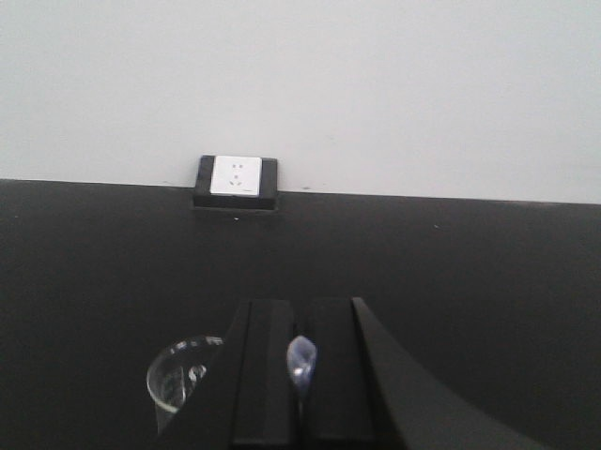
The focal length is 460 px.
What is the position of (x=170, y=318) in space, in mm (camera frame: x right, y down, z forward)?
(-148, 124, 531)

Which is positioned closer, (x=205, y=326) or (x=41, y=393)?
(x=41, y=393)

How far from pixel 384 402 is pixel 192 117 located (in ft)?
2.633

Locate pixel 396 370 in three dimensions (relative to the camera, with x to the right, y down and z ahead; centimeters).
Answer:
(1.8, 2.9, 8.5)

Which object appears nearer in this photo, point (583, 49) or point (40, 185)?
point (583, 49)

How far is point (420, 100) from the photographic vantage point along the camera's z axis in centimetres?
80.9

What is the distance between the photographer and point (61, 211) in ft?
2.507

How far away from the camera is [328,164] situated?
2.838 ft

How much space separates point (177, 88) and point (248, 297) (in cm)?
41.9

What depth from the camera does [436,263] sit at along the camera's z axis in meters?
0.670

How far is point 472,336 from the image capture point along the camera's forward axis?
529 mm

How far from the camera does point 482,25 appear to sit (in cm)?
75.5

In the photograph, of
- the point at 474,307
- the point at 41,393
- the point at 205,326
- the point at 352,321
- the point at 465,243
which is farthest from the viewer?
the point at 465,243

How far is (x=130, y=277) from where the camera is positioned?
0.604 m

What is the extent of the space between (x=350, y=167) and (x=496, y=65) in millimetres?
298

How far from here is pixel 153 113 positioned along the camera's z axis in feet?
2.700

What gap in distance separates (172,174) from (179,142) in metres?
0.069

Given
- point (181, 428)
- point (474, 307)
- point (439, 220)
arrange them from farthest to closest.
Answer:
point (439, 220)
point (474, 307)
point (181, 428)

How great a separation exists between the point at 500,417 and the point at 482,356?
0.081 m

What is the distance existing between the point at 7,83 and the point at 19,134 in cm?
9.0

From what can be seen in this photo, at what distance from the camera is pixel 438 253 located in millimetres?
699

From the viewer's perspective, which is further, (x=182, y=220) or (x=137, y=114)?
(x=137, y=114)

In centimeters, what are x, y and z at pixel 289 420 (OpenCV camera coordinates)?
(-0.2, 3.5, 7.6)
